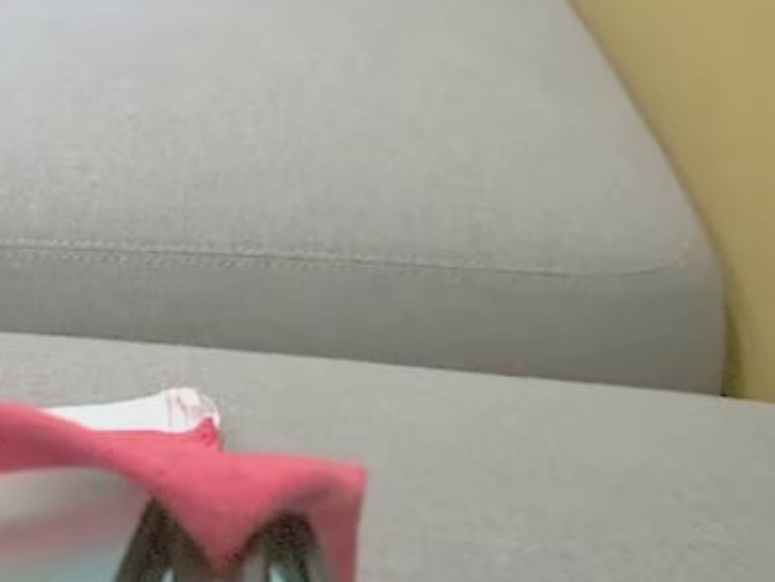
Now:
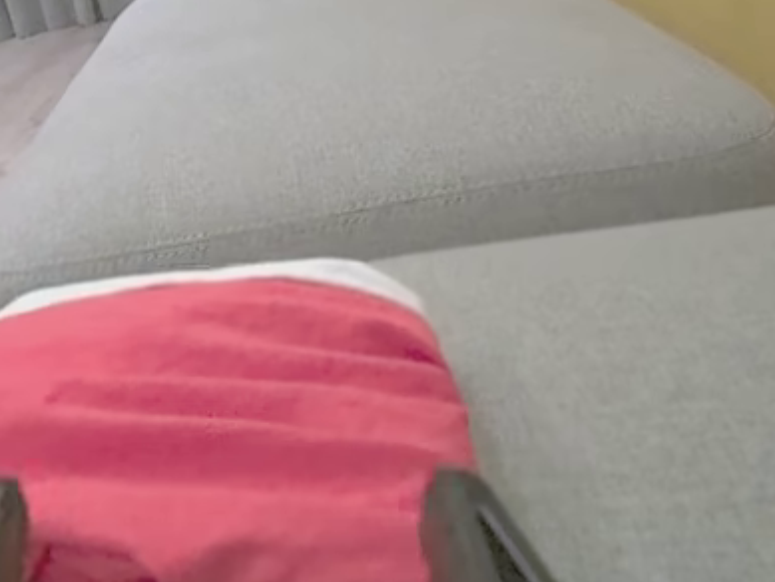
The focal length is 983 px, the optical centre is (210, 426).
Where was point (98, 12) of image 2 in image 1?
out of view
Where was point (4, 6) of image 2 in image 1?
out of view
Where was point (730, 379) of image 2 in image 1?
out of view
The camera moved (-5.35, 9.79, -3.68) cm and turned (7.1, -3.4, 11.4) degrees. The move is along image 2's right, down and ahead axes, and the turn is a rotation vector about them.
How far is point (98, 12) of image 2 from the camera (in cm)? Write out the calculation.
In image 1: out of view, so can't triangulate
Depth ~ 357.0 cm
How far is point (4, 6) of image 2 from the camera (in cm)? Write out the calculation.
In image 1: out of view, so can't triangulate
Depth ~ 360.1 cm
